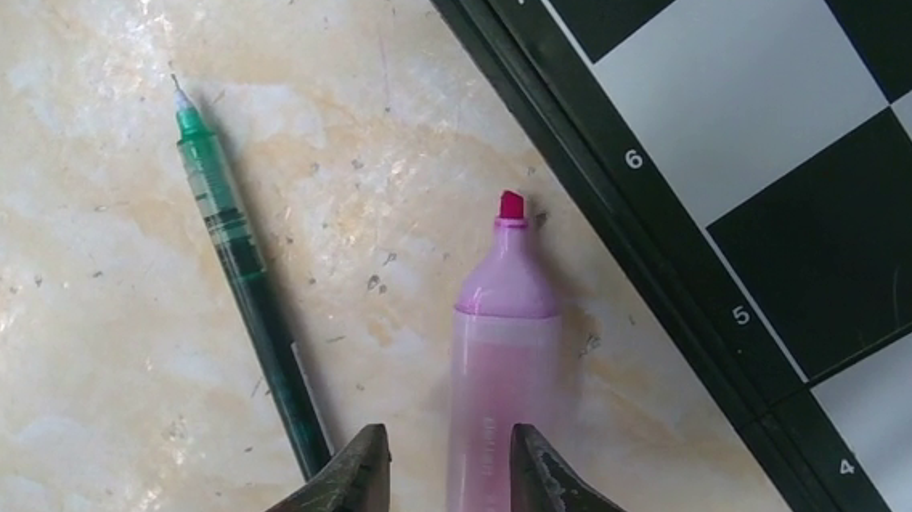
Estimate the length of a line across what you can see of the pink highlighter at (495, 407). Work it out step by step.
Real size ≈ 2.3 cm
Edges: (451, 405), (553, 411)
Apparent size = √((553 − 451)² + (411 − 405)²) = 102 px
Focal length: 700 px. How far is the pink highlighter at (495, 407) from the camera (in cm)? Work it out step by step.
Distance = focal length × real size / apparent size = 700 × 2.3 / 102 = 15.8 cm
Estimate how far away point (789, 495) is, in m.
0.139
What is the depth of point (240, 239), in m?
0.160
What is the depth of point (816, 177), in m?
0.121
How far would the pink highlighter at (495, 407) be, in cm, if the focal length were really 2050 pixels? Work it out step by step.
Distance = focal length × real size / apparent size = 2050 × 2.3 / 102 = 46.2 cm
